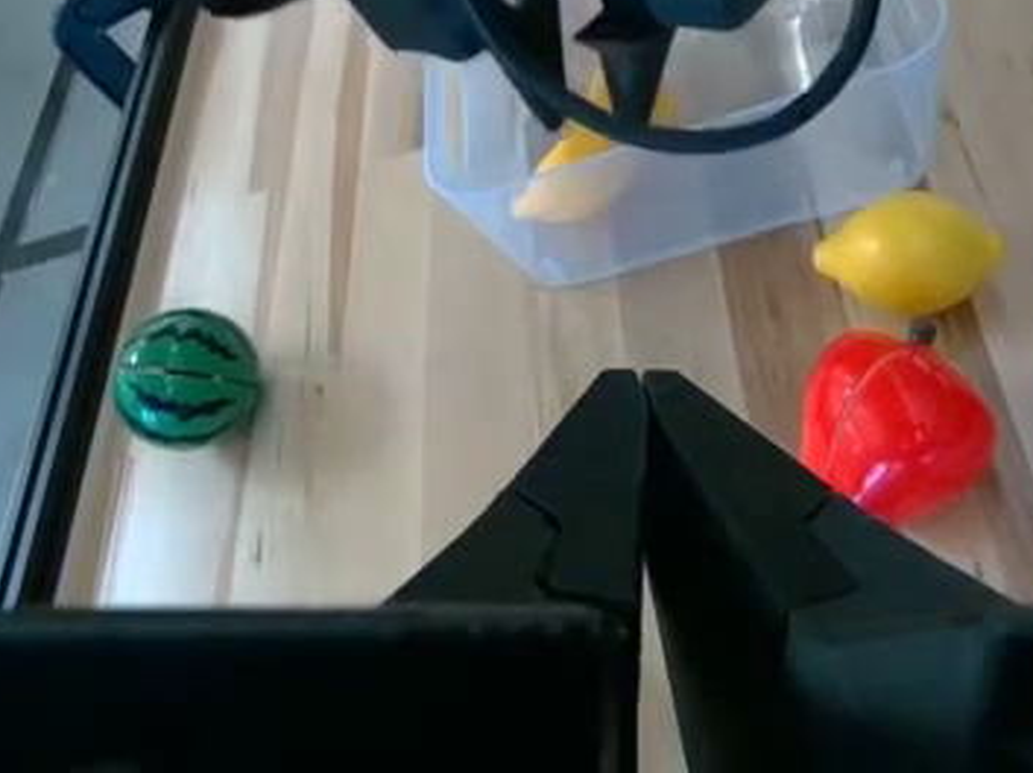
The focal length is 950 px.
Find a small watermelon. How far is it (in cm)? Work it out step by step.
Location: (188, 376)
Edge pixels: (115, 379), (258, 379)
Size in pixels = 258 − 115 = 143 px
Actual size ≈ 5.9 cm
Distance from the camera = focal length × actual size / size in pixels = 950 × 5.9 / 143 = 39.2 cm
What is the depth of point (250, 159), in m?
0.539
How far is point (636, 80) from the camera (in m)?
0.328
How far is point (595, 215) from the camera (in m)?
0.372
